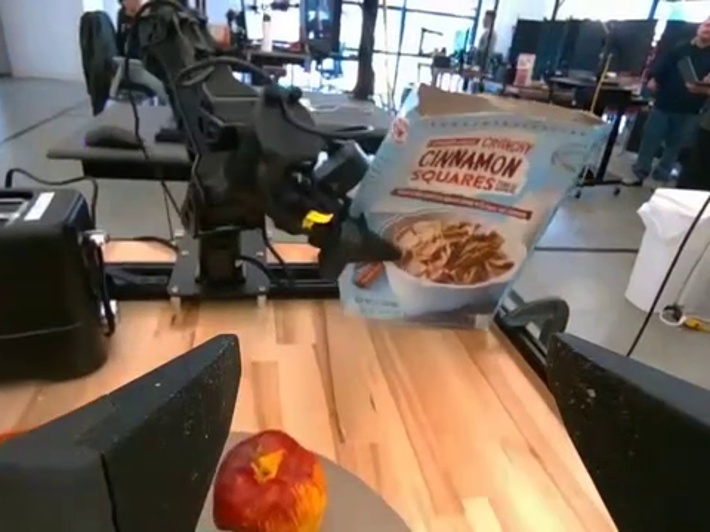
Q1. How far does the camera sit from pixel (108, 324)?
[A] 505 millimeters [B] 256 millimeters
A1. A

Q2. Let me know whether pixel (404, 263) is farther from the camera than 200 millimeters.
[A] Yes [B] No
A2. A

Q3. What's the extra depth of pixel (667, 179) beyond pixel (235, 436)?
[A] 1328 millimeters [B] 3865 millimeters [C] 2265 millimeters [D] 6595 millimeters
A3. B

Q4. how much farther is pixel (343, 469) compared to pixel (110, 427)
[A] 603 millimeters [B] 1071 millimeters [C] 340 millimeters
A4. C

Q5. What's the as-the-crow-flies distance from pixel (110, 427) to pixel (404, 263)?
[A] 445 millimeters [B] 930 millimeters
A5. A

Q6. Tell me if pixel (305, 263) is beyond 400 millimeters from the camera.
[A] Yes [B] No
A6. A

Q7. Based on this photo, what's the distance between pixel (343, 469) and pixel (108, 324)?
[A] 562 millimeters [B] 293 millimeters [C] 153 millimeters
A7. B

